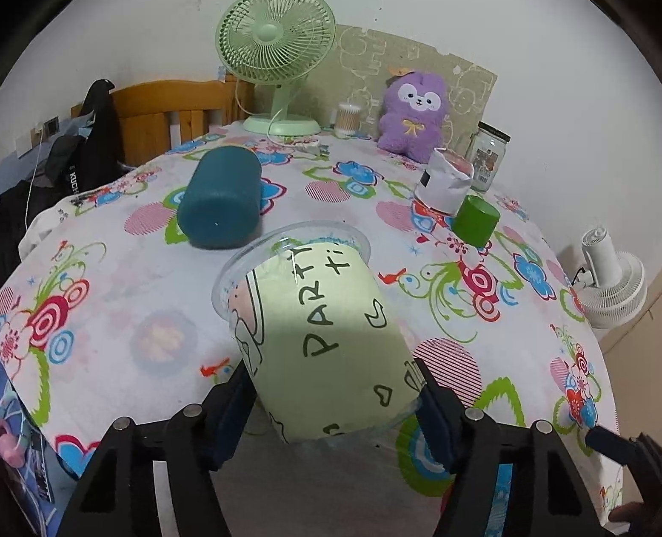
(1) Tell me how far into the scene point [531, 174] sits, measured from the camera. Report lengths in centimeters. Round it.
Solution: Estimated at 51 centimeters.
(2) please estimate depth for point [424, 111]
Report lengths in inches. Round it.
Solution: About 17 inches.
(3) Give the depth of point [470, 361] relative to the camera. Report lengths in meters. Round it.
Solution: Roughly 0.16 meters from the viewpoint.
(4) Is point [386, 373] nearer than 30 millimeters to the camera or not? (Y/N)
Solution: N
